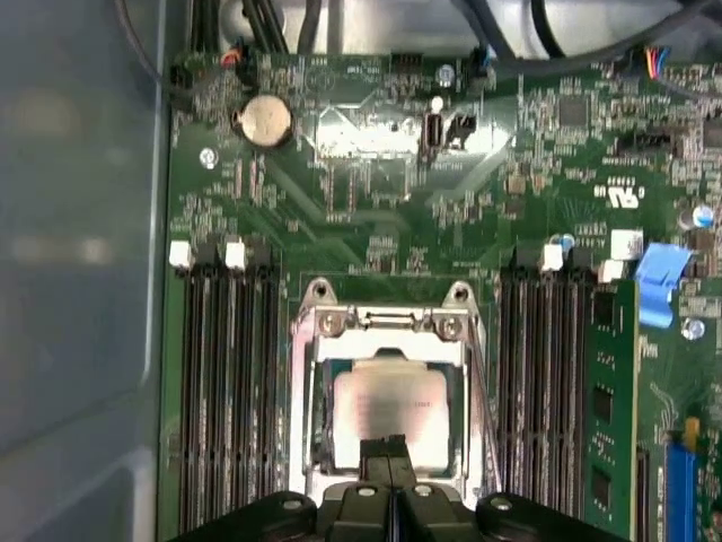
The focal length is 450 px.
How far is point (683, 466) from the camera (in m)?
0.167
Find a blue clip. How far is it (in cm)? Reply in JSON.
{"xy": [660, 268], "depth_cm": 17.1}
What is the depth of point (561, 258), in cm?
16.0
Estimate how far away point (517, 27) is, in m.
0.193
